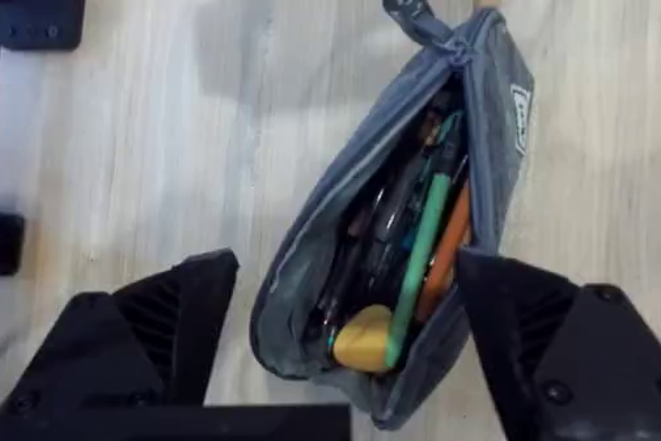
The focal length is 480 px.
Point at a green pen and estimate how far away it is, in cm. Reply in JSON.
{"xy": [449, 139], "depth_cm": 26.5}
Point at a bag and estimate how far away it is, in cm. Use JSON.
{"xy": [470, 60], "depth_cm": 22.0}
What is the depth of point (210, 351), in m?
0.17
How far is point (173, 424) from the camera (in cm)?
10.7
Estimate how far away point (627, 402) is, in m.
0.13
